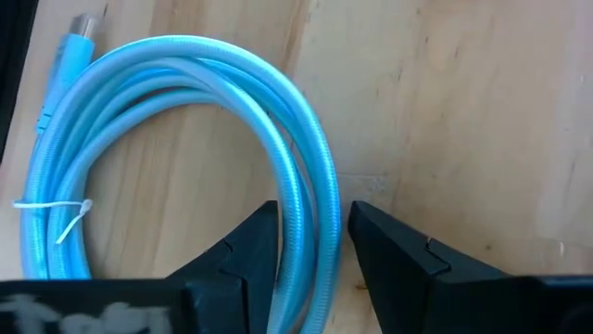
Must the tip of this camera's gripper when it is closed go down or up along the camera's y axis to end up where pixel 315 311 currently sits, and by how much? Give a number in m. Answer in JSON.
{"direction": "down", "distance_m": 0.025}

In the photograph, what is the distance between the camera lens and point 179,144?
0.12 meters

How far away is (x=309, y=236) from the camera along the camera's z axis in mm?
92

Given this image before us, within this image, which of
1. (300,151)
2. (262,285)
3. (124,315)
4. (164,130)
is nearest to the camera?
(124,315)

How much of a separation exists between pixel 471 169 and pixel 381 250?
4.1cm

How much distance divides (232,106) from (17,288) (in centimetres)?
7.3

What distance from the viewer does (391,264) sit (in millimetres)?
82

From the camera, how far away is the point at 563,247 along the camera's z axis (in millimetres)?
91

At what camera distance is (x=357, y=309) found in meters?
0.10

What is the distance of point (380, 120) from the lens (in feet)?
0.34

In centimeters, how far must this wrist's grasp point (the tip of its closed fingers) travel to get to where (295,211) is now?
2.3

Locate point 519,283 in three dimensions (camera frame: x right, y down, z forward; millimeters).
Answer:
(32, 17, 43)

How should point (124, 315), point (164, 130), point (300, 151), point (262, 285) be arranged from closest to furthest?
point (124, 315)
point (262, 285)
point (300, 151)
point (164, 130)

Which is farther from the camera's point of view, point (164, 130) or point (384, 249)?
point (164, 130)

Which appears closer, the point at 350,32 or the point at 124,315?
the point at 124,315

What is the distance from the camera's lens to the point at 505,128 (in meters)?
0.10

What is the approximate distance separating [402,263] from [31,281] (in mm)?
70

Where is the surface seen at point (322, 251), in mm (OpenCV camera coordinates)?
(8, 25, 90)

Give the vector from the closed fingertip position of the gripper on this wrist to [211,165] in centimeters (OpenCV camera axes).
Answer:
(-4.2, -1.9, 0.6)

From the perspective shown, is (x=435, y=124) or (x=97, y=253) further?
(x=97, y=253)

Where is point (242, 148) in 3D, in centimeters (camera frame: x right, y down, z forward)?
(-1.9, -0.7, 11.3)

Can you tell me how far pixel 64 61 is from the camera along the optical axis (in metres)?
0.12

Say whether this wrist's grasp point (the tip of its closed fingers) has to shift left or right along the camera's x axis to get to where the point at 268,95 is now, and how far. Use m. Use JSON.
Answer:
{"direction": "left", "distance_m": 0.019}

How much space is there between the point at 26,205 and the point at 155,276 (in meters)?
0.06

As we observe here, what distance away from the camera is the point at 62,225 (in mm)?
117

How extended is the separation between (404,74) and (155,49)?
0.09m

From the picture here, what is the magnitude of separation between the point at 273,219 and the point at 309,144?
25 mm
